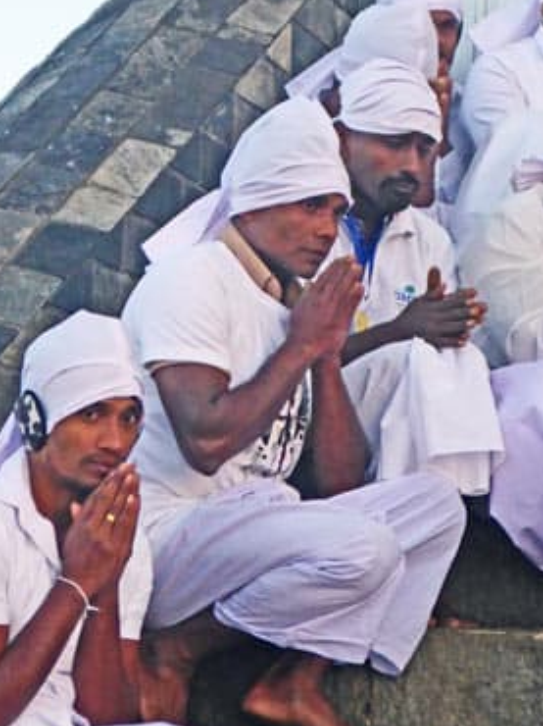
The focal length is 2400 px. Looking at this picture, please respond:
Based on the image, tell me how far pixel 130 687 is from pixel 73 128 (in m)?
1.95

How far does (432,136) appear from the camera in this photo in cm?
655

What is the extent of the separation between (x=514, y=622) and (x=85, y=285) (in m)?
1.38

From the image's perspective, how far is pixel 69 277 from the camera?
237 inches

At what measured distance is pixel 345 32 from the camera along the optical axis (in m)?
8.16

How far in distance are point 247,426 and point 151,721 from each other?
716 millimetres

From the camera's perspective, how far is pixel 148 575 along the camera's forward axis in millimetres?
5367

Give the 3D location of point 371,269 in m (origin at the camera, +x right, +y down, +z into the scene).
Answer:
(0.27, -0.25, 6.55)

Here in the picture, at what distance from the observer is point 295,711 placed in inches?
213

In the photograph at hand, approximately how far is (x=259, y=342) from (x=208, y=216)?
0.52m

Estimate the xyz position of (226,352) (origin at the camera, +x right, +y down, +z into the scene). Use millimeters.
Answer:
(-106, -25, 5672)

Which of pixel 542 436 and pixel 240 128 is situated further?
pixel 240 128

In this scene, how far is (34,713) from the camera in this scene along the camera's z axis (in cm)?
500

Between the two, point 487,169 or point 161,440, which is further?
point 487,169

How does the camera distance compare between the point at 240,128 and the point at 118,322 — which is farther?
the point at 240,128

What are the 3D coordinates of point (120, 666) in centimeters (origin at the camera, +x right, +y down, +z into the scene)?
(-33, 66, 519)

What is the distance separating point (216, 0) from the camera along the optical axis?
7.60 meters

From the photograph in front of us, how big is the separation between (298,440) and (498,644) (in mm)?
774

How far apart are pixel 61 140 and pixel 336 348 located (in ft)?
3.90

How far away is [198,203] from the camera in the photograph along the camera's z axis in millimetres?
6429

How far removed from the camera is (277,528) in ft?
17.8
